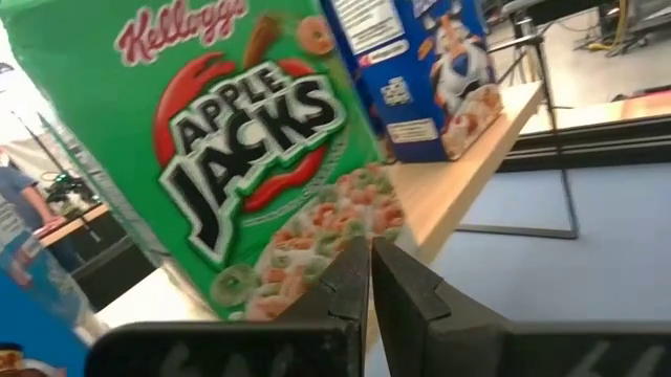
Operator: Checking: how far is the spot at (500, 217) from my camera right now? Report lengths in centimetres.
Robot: 37.3 cm.
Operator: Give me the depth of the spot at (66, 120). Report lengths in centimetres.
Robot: 7.9 cm.
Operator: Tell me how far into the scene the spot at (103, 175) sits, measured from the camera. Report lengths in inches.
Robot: 3.3 in.
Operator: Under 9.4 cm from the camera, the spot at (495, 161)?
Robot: Nope.
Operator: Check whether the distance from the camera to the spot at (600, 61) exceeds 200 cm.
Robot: Yep.
